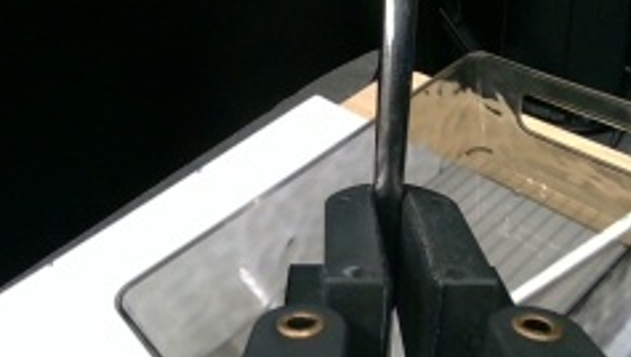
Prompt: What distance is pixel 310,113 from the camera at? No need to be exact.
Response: approximately 48 cm

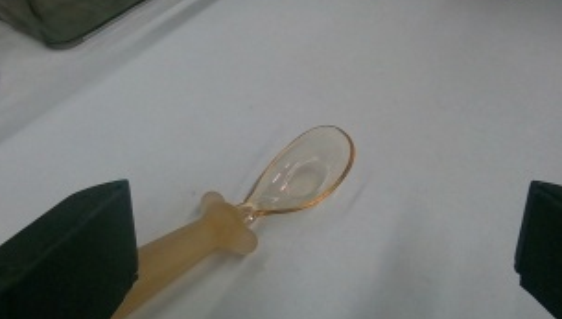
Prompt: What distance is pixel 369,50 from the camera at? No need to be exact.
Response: approximately 22 cm

